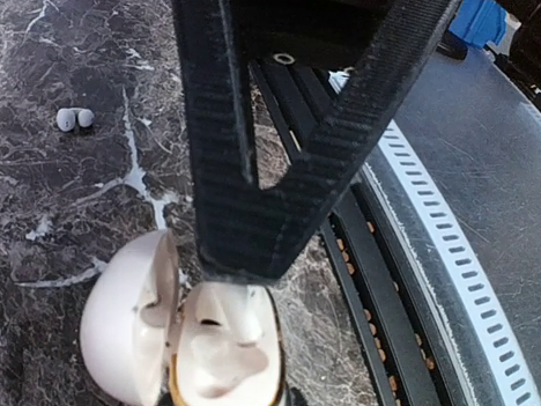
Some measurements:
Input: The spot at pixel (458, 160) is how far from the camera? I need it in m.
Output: 0.358
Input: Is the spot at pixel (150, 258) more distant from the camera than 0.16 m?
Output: no
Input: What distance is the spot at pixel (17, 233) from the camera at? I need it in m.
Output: 0.191
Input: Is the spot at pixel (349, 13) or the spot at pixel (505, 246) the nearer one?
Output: spot at pixel (349, 13)
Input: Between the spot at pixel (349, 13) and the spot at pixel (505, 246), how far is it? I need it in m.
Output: 0.288
